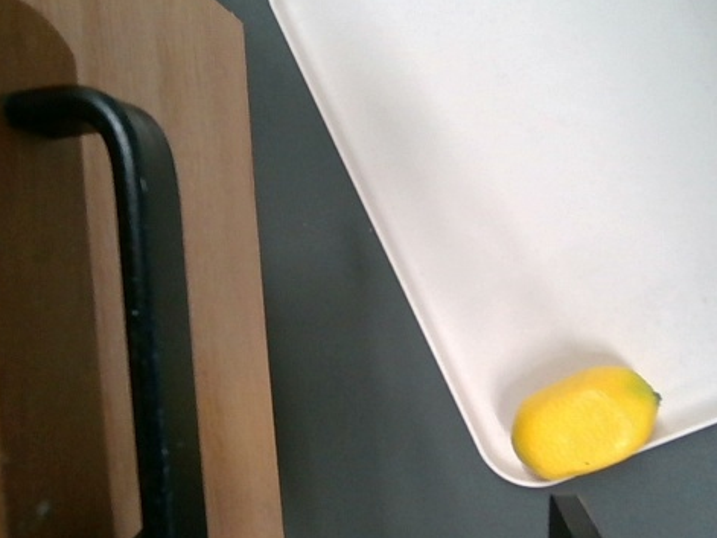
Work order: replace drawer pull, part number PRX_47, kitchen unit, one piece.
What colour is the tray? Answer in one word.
White

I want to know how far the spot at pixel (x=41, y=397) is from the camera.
13.2 centimeters

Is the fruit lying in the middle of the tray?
No, the fruit is in a corner of the tray.

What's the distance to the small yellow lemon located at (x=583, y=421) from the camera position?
30.1 centimeters

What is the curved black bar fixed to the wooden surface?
A handle

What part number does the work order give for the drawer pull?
The part number for the drawer pull is PRX_47.

